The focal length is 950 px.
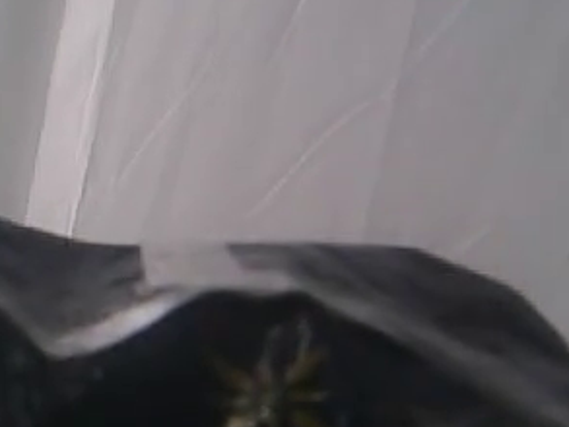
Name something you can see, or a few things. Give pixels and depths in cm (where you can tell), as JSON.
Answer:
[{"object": "packet", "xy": [274, 383]}, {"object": "white curtain", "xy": [323, 47], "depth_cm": 62.6}]

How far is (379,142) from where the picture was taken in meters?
0.609

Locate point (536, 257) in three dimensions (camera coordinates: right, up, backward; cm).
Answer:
(14.2, -2.5, -57.0)

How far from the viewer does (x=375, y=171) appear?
24.10 inches

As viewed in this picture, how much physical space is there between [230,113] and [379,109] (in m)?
0.113

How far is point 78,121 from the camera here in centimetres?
73.4

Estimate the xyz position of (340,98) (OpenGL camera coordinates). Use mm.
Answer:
(35, 74, -621)

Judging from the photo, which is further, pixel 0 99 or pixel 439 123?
pixel 0 99

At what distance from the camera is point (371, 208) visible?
616 mm

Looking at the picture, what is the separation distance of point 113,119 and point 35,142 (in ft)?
0.270

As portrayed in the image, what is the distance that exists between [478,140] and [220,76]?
7.38 inches

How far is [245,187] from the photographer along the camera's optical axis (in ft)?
2.186

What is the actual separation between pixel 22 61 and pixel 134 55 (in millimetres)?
116

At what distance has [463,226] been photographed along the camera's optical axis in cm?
58.5

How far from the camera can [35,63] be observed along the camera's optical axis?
75.0 cm

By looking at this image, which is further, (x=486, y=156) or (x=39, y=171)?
(x=39, y=171)

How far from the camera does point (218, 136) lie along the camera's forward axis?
0.673 meters
